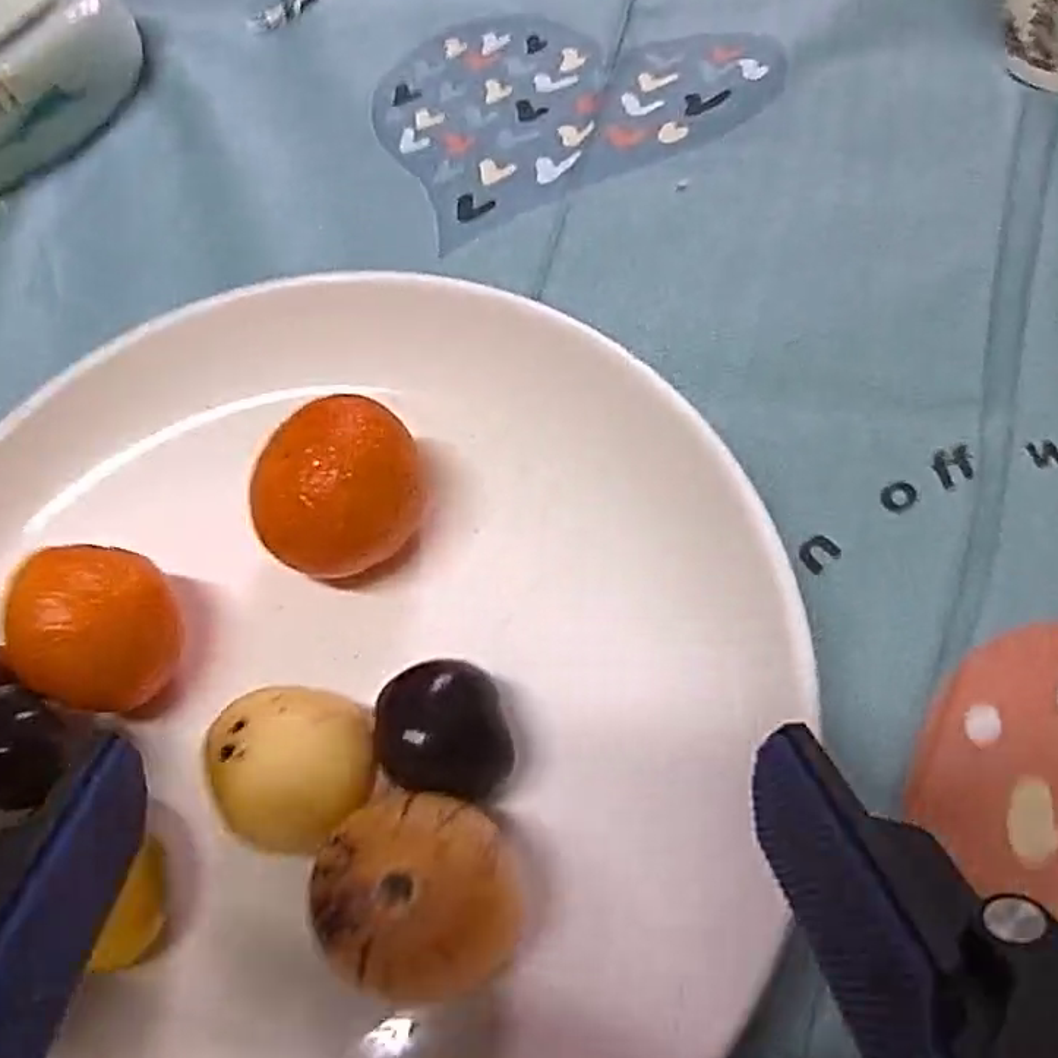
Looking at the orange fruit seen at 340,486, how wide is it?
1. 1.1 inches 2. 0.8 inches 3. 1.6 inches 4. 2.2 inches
3. 1.6 inches
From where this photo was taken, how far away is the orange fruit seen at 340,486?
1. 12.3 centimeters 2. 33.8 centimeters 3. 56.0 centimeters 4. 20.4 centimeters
4. 20.4 centimeters
